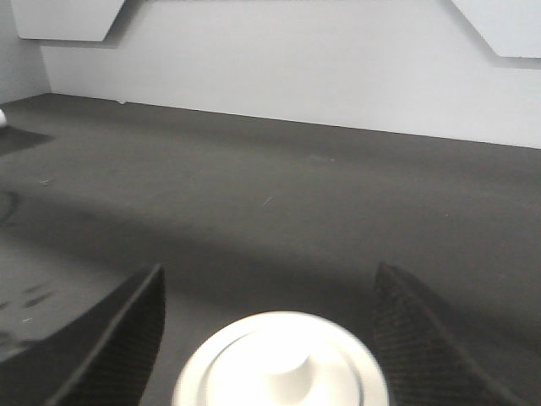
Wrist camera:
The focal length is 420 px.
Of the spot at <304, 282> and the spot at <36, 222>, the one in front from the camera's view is the spot at <304, 282>.
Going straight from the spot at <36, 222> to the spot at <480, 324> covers 17.2 inches.
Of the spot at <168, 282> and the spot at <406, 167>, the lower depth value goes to the spot at <168, 282>.
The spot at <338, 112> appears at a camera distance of 28.5 inches.
